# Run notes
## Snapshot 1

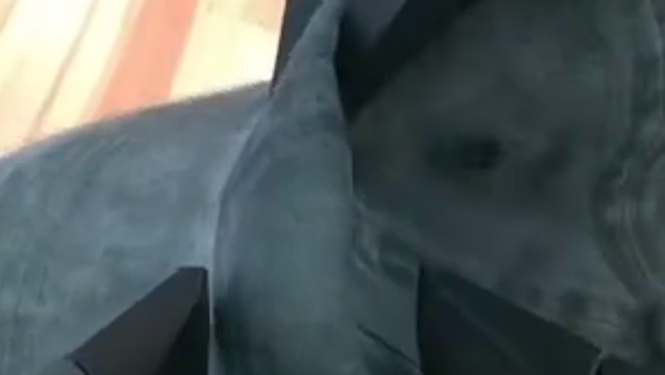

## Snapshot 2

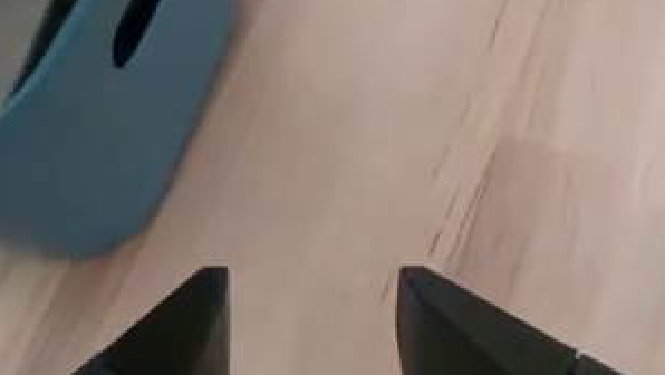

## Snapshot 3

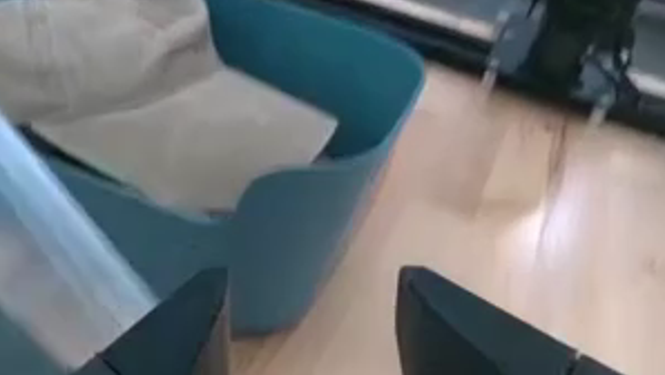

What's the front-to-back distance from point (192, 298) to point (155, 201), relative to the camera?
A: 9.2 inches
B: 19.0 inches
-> A: 9.2 inches
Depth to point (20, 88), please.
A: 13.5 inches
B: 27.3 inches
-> A: 13.5 inches
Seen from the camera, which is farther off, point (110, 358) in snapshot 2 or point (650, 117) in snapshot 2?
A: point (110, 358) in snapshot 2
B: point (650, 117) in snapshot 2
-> B: point (650, 117) in snapshot 2
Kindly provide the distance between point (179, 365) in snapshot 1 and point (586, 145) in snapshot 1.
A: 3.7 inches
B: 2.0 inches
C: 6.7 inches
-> A: 3.7 inches
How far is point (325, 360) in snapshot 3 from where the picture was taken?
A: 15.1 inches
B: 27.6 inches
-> A: 15.1 inches
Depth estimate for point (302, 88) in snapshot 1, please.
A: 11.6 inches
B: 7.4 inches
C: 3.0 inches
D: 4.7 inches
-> D: 4.7 inches
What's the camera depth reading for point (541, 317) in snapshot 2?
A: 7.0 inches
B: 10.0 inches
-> B: 10.0 inches
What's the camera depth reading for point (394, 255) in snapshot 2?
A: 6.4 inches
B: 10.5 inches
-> B: 10.5 inches
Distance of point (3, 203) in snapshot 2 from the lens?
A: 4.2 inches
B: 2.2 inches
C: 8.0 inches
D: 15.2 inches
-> C: 8.0 inches
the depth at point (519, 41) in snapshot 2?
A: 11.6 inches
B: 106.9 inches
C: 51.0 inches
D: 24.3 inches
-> A: 11.6 inches
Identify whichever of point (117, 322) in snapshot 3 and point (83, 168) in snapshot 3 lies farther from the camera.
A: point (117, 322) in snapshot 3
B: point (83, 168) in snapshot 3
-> B: point (83, 168) in snapshot 3
